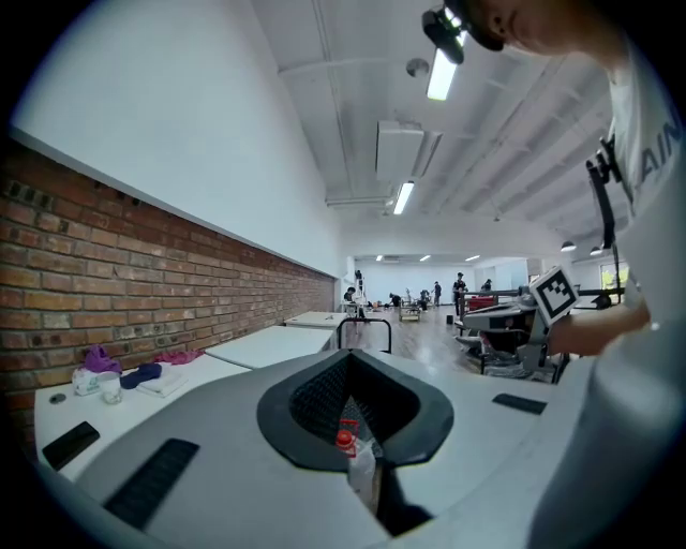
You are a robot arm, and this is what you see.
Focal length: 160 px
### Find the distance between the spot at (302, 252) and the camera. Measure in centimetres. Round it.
Its depth is about 189 cm.

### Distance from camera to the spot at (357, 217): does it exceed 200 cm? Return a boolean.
true

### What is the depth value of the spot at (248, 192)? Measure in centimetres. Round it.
About 90 cm.

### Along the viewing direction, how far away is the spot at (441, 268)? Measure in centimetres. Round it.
Roughly 524 cm.

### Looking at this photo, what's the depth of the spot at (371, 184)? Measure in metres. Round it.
3.11 m or so.

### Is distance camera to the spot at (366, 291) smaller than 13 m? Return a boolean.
true

